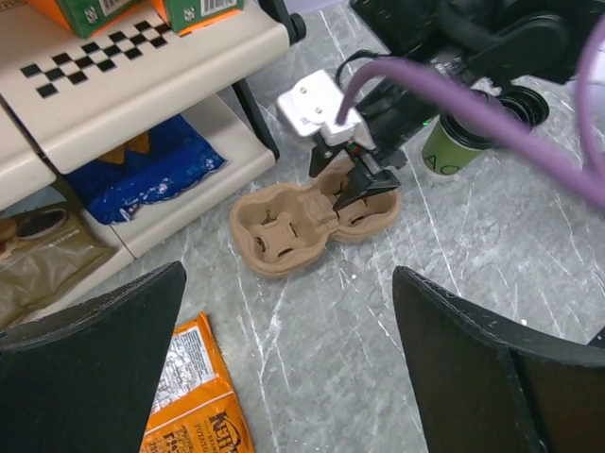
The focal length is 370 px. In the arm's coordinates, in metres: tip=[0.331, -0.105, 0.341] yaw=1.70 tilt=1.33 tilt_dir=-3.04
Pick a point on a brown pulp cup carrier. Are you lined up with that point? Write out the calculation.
Brown pulp cup carrier: pixel (285, 224)
Where the gripper would land if lowered vertically: (264, 359)
Offset right in the picture ≈ 0.017 m
Offset up in the picture ≈ 0.168 m
Picture right, in the arm's axes = (cos(yaw), sin(yaw)) = (cos(1.70), sin(1.70)) = (-0.129, 0.992)
Picture up, in the arm's axes = (-sin(yaw), cos(yaw)) = (-0.992, -0.129)
Move = offset right · picture right + offset up · picture up = 0.017 · (-0.129, 0.992) + 0.168 · (-0.992, -0.129) = (-0.169, -0.005) m
Goal = tip + move = (0.331, -0.105) + (-0.169, -0.005) = (0.162, -0.110) m
Distance to move = √((-0.169)² + (-0.005)²) = 0.169 m
Lined up (within 0.02 m)? 0.169 ≥ 0.02, so no
